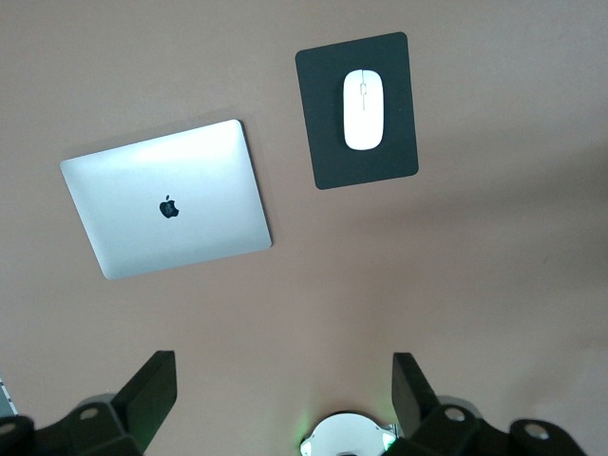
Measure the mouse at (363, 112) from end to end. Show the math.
Real size ≈ 11.3 cm
Opposite edges: (363, 69), (363, 149)
Size in pixels = 149 - 69 = 80 px
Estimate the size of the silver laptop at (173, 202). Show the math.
Real size ≈ 30.5 cm
Opposite edges: (84, 224), (256, 182)
Size in pixels = √((256 - 84)² + (224 - 182)²) = 177 px
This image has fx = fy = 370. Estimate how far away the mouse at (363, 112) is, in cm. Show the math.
Distance from the camera = focal length · real size / size in pixels = 370 · 11.3 / 80 = 52.3 cm
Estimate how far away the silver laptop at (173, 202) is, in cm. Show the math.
Distance from the camera = focal length · real size / size in pixels = 370 · 30.5 / 177 = 63.8 cm
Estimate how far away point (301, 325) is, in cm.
66.8
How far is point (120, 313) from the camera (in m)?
0.673
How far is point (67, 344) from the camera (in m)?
0.695
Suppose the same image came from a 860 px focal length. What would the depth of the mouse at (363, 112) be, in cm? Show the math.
Distance from the camera = focal length · real size / size in pixels = 860 · 11.3 / 80 = 121.5 cm
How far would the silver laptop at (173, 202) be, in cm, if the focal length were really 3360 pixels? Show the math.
Distance from the camera = focal length · real size / size in pixels = 3360 · 30.5 / 177 = 579.0 cm
